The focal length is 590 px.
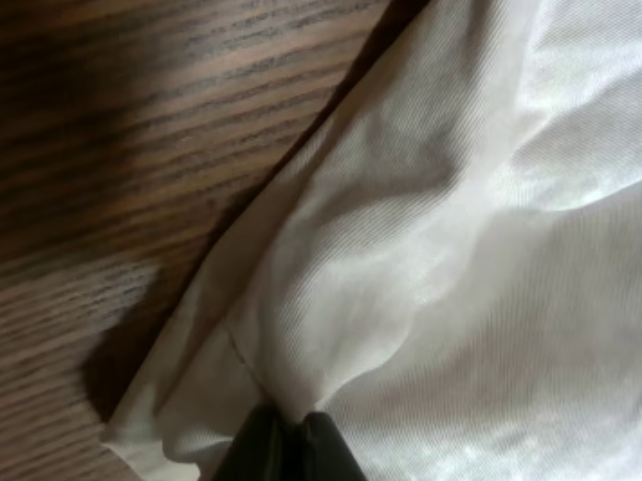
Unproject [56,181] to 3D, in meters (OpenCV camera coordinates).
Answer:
(-0.043, -0.010, 0.094)

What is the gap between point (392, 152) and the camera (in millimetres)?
105

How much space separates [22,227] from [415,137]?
0.069 meters

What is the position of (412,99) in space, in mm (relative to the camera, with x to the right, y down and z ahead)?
(16, -24, 102)

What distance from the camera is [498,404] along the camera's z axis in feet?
0.444

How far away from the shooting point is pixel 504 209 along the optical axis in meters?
0.124

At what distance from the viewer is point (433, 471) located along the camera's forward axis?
0.135m

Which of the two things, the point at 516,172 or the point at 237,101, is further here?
the point at 516,172

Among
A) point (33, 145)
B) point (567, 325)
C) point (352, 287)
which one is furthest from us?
point (567, 325)

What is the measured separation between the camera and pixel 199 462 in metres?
0.116

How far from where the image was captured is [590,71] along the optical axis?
0.373 ft

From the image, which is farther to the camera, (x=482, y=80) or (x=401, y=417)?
(x=401, y=417)

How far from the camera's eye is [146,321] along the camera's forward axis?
0.370 feet

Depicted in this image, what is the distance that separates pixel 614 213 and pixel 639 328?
3.1 centimetres

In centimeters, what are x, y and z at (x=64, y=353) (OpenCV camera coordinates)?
(-4.9, 2.2, 11.0)

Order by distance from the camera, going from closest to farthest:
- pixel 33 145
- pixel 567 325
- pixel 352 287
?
pixel 33 145 < pixel 352 287 < pixel 567 325

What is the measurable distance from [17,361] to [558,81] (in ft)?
0.376

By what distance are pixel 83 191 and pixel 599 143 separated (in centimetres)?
10.2

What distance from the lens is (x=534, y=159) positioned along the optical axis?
0.394 feet

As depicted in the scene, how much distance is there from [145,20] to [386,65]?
0.134 feet

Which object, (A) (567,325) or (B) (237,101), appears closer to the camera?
(B) (237,101)

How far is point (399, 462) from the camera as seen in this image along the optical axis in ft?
0.431

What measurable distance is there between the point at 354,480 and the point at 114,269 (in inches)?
2.32
